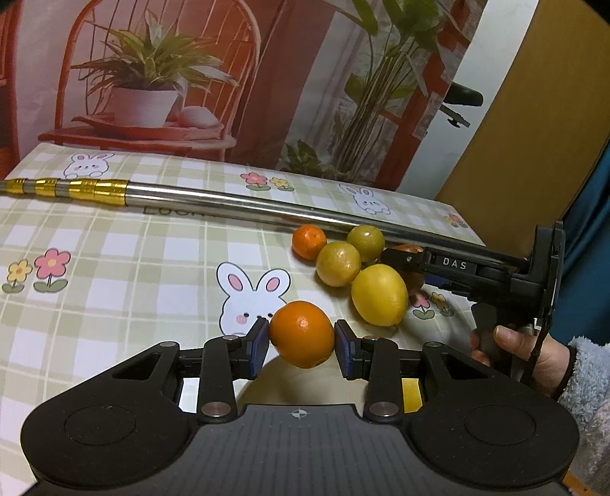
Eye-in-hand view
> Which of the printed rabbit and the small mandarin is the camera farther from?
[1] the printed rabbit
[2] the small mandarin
2
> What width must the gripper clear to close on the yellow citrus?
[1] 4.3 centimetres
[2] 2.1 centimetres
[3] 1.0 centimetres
1
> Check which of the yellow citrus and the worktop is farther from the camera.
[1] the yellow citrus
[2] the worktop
1
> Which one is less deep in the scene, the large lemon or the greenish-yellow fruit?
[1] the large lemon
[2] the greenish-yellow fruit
1
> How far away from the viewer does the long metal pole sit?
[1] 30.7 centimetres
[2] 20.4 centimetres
1
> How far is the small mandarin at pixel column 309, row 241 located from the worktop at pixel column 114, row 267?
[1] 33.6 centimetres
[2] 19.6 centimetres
2
